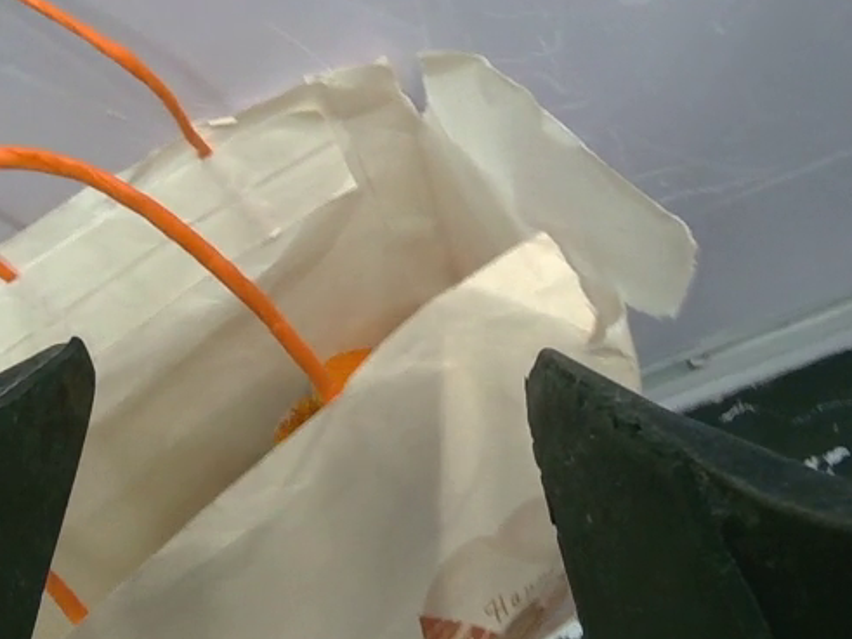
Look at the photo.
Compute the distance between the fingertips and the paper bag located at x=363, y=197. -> 5.3 inches.
